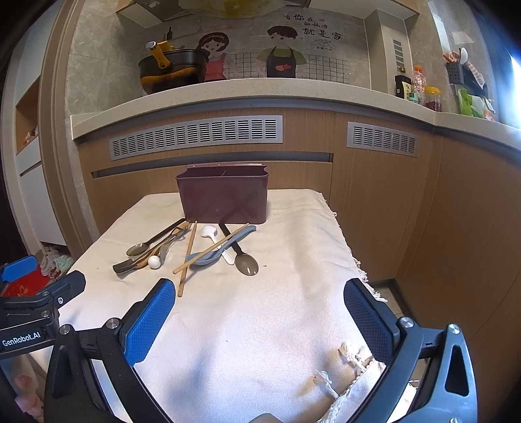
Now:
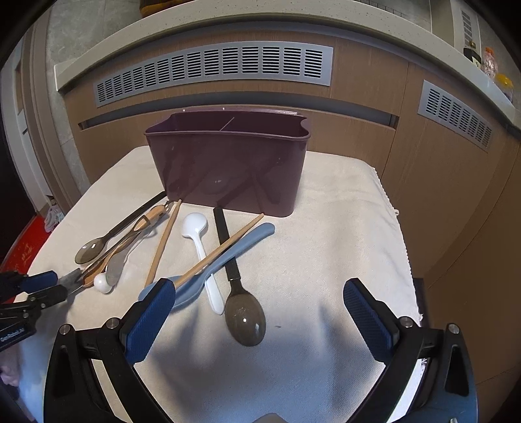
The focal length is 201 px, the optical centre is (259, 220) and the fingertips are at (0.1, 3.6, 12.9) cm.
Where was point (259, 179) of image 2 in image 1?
[243, 205]
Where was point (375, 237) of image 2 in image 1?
[316, 224]
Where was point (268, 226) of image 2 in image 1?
[252, 226]
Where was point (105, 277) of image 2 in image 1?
[158, 257]
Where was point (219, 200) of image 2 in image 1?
[221, 219]
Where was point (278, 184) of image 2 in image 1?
[254, 203]
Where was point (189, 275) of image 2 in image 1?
[211, 249]
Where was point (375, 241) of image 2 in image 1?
[316, 226]
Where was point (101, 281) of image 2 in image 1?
[154, 259]
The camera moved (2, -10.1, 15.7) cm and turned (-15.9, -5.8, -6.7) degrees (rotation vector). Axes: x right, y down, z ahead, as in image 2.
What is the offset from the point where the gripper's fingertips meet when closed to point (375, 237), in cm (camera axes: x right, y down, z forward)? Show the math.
Match in image 1: (316, 224)
Lens distortion: large, but it has little effect on this depth
Without the rotation = (316, 224) rotated by (15.9, 5.8, 6.7) degrees = (343, 175)
Parallax in y = 175 - 237 = -62 px
Pixels from centre = 175 - 220 = -45 px
Depth = (focal length * move down - pixels from centre * move ahead) / parallax = (201 * (-10.1) - (-45) * 15.7) / (-62) = (-2030.1 - (-706.5)) / (-62) = -1323.6 / (-62) = 21.3 cm
Right of the camera: about 14.1 cm
Down from the camera: about 2.0 cm
From the fingertips = (right, down, depth) - fingertips = (14.1, 2.0, 21.3) - (0.1, 3.6, 12.9) = (14.0, -1.6, 8.4) cm
Would the fingertips close on that exact spot? no
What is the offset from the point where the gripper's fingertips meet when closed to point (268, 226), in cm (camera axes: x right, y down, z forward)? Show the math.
Match in image 1: (252, 226)
Lens distortion: small
Without the rotation = (252, 226) rotated by (15.9, 5.8, 6.7) degrees = (275, 170)
Parallax in y = 170 - 226 = -56 px
Pixels from centre = 170 - 220 = -50 px
Depth = (focal length * move down - pixels from centre * move ahead) / parallax = (201 * (-10.1) - (-50) * 15.7) / (-56) = (-2030.1 - (-785)) / (-56) = -1245.1 / (-56) = 22.2 cm
Right of the camera = (x - centre x) * depth / focal length = (268 - 259) * 22.2 / 201 = 1.0 cm
Down from the camera = (y - centre y) * depth / focal length = (226 - 220) * 22.2 / 201 = 0.7 cm
From the fingertips = (right, down, depth) - fingertips = (1.0, 0.7, 22.2) - (0.1, 3.6, 12.9) = (0.9, -2.9, 9.3) cm
Would the fingertips close on that exact spot? no
